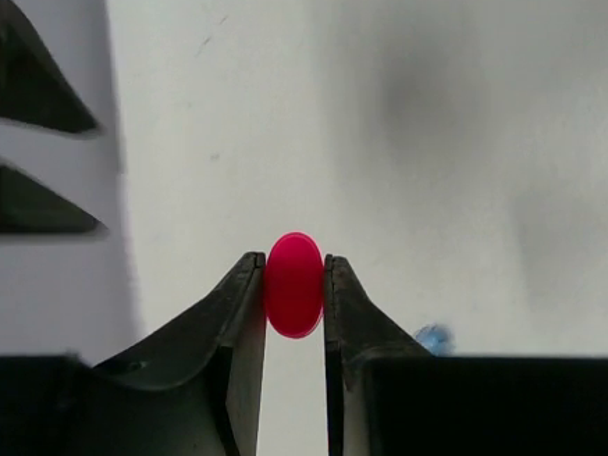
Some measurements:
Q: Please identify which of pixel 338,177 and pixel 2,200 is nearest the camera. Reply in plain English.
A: That's pixel 2,200.
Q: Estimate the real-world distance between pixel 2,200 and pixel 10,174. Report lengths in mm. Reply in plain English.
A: About 11 mm, straight-line.
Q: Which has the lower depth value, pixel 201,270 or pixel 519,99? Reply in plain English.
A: The nearer one is pixel 519,99.
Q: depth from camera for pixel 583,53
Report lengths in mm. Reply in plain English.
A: I'd estimate 258 mm.
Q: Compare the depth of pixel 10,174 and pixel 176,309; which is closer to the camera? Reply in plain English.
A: The closer one is pixel 10,174.
